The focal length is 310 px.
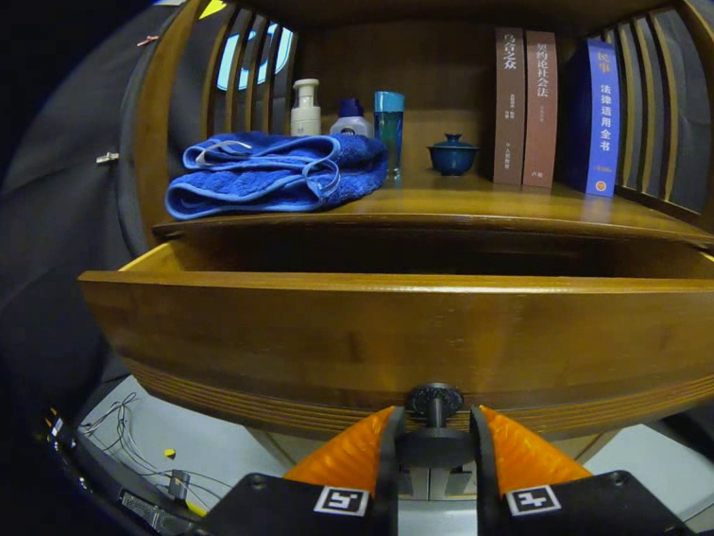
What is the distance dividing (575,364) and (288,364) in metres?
0.142

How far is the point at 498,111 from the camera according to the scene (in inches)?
11.65

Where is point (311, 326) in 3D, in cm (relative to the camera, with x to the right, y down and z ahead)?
(-2.1, 2.9, 13.4)

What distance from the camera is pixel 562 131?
0.347 m

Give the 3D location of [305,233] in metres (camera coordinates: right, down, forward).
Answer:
(-0.037, -0.028, 0.217)

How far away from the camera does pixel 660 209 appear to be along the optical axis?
0.696 feet

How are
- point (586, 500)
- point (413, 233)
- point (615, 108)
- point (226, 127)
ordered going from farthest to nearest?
point (226, 127)
point (615, 108)
point (413, 233)
point (586, 500)

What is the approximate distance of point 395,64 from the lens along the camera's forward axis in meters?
0.430

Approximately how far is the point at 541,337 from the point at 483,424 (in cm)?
5.0

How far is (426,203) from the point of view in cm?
22.1

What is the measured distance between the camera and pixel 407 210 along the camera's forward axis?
0.202 metres

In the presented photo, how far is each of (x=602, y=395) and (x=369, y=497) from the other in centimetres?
14.5

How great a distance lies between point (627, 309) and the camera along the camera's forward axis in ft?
0.313

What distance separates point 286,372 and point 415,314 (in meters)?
0.079

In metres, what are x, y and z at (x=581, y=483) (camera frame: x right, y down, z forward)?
(0.054, 0.067, 0.045)

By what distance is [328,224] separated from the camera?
0.208 metres

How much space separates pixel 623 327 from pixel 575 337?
0.026 m

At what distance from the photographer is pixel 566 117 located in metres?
0.327

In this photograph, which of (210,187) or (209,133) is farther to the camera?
(209,133)

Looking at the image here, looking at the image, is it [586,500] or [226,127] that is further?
[226,127]

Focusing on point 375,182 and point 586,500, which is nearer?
point 586,500

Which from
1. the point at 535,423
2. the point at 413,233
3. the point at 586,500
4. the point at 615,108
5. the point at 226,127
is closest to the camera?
the point at 586,500

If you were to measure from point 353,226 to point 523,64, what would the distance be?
320 millimetres
